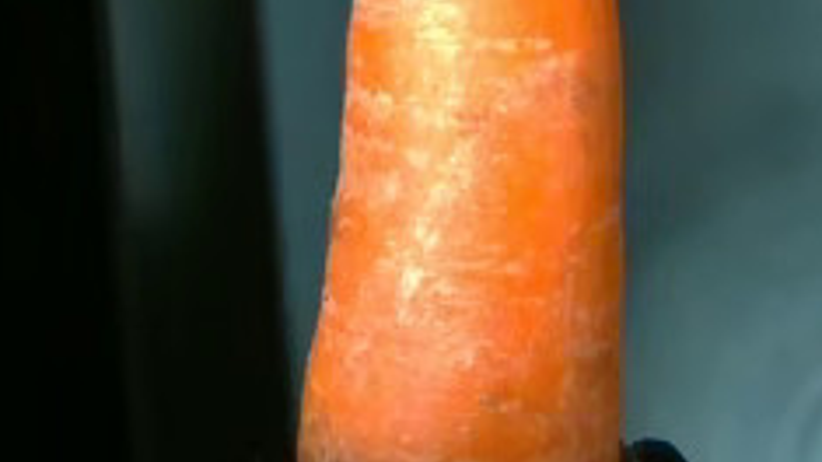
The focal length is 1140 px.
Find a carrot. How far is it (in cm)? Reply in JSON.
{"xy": [463, 383], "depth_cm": 8.2}
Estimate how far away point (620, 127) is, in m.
0.09
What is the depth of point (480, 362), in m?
0.08
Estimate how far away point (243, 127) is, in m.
0.12
